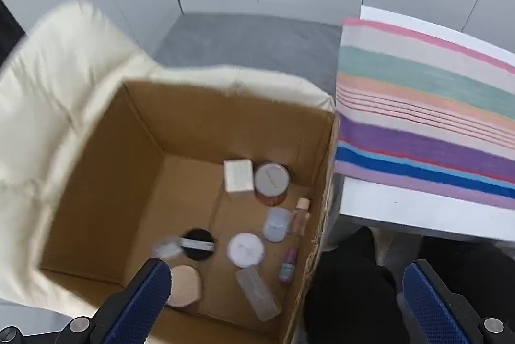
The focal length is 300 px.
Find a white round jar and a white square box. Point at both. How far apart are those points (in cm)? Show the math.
White round jar: pixel (244, 249), depth ~ 45.6 cm
White square box: pixel (239, 176), depth ~ 46.0 cm
Difference across the image ~ 11.6 cm
Depth difference = 46.0 - 45.6 = 0.4 cm
Total distance = sqrt(difference across the image**2 + depth difference**2) = sqrt(11.6**2 + 0.4**2) = 11.6 cm
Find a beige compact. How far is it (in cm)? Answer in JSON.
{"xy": [184, 285], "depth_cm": 42.0}
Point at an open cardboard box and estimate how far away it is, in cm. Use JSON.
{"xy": [110, 163], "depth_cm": 36.5}
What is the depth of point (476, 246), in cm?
44.5
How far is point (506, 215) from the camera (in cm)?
44.1
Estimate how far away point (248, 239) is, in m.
0.462
